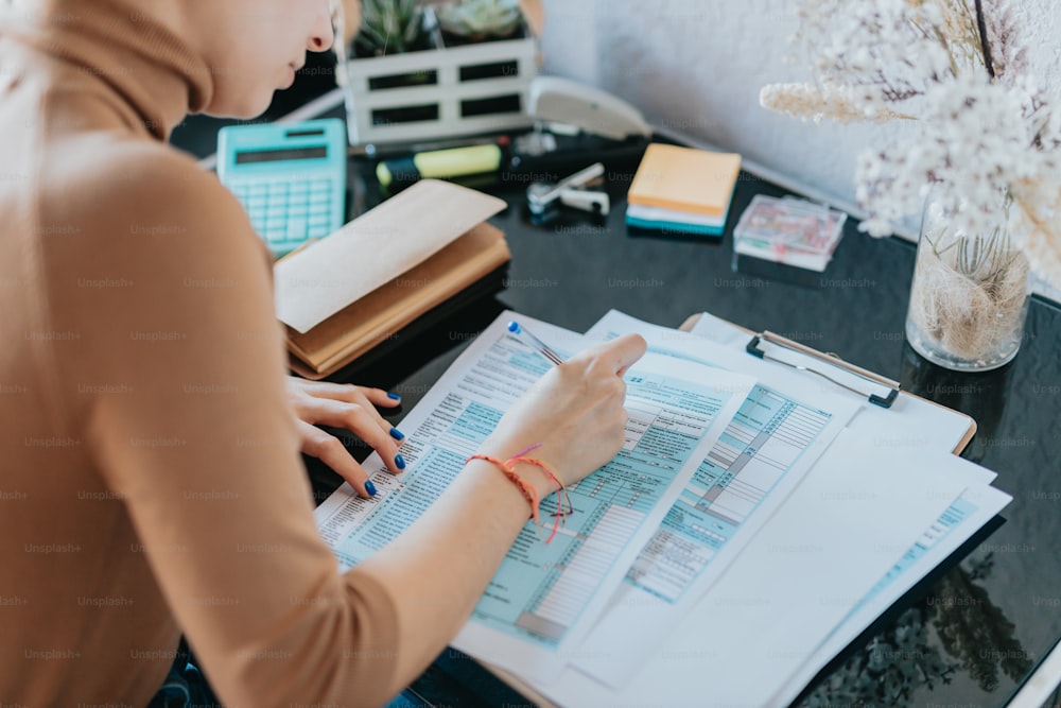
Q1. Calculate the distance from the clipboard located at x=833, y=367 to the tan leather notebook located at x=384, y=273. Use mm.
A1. 343

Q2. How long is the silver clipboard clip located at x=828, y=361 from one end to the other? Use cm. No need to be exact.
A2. 11

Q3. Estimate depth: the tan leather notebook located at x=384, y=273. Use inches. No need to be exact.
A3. 44

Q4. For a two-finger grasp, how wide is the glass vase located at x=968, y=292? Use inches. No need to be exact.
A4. 3

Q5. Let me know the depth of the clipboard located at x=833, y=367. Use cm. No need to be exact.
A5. 106

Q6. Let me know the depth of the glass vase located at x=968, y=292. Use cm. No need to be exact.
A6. 103

